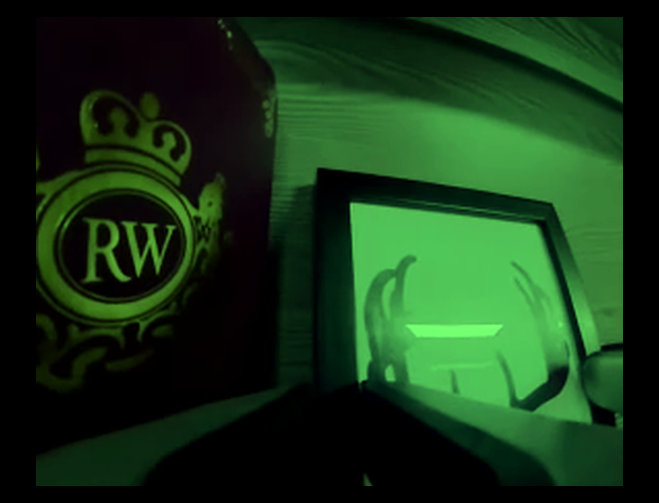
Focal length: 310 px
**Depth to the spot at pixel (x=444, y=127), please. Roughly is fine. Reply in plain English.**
From where the picture was taken, the spot at pixel (x=444, y=127) is about 7 inches away.

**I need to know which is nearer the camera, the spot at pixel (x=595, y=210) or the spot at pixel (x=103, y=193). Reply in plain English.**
Between the spot at pixel (x=595, y=210) and the spot at pixel (x=103, y=193), the one closer to the camera is the spot at pixel (x=103, y=193).

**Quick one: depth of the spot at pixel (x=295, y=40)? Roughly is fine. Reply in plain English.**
In camera coordinates, the spot at pixel (x=295, y=40) has a depth of 6 inches.

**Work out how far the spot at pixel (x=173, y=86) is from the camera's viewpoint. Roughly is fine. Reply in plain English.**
By my estimate, the spot at pixel (x=173, y=86) is 3 inches from the camera.

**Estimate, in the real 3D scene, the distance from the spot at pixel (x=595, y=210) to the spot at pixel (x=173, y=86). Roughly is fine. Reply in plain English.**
The spot at pixel (x=595, y=210) and the spot at pixel (x=173, y=86) are 11 inches apart.

